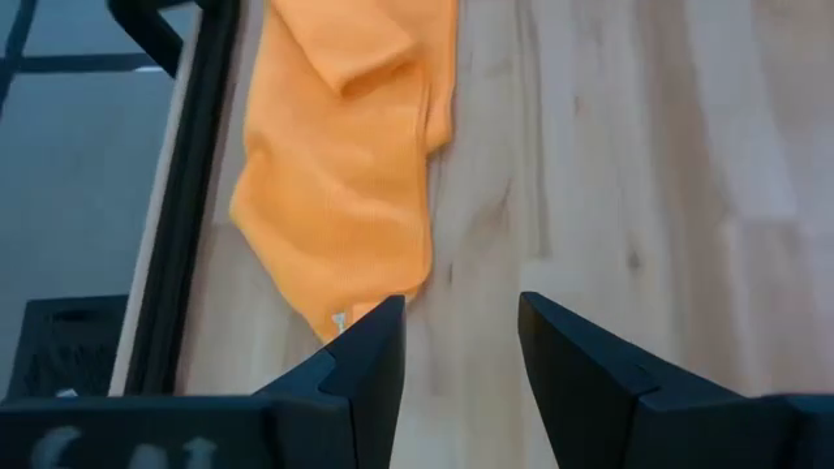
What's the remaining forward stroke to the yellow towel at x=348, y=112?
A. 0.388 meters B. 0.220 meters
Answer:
B
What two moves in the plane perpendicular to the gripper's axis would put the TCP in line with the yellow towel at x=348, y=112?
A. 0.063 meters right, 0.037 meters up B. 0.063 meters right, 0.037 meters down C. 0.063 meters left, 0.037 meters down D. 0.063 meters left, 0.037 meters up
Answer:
D
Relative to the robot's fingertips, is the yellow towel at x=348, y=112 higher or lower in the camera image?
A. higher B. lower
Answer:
A
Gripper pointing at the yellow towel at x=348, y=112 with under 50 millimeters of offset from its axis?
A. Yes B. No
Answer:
B
